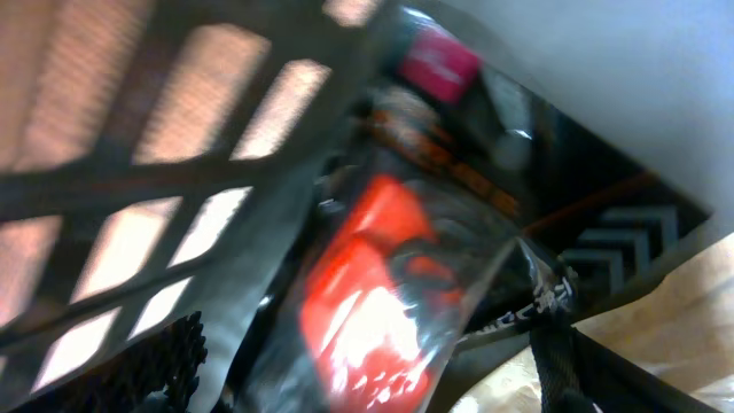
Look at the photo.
Input: The spot at pixel x=666, y=86 is less than 4 cm from camera, true?
A. No
B. Yes
Output: A. No
Input: How far from the camera would you say the spot at pixel x=278, y=177 is?
A. 15.1 cm
B. 4.9 cm
C. 7.1 cm
D. 10.3 cm
Output: D. 10.3 cm
Input: Measure the spot at pixel x=666, y=86 to the spot at pixel x=580, y=17, straight line.
A. 4.4 cm
B. 2.5 cm
Output: B. 2.5 cm
Input: What's the straight distance from the spot at pixel x=297, y=107 over to the spot at pixel x=278, y=177?
Output: 2.4 cm
Input: How far is the spot at pixel x=580, y=17 from where the picture was taken?
A. 8.3 cm
B. 4.8 cm
C. 2.8 cm
D. 1.6 cm
Output: A. 8.3 cm
Input: between the spot at pixel x=665, y=36 and the spot at pixel x=116, y=126 which is further from camera
A. the spot at pixel x=116, y=126
B. the spot at pixel x=665, y=36
Output: B. the spot at pixel x=665, y=36
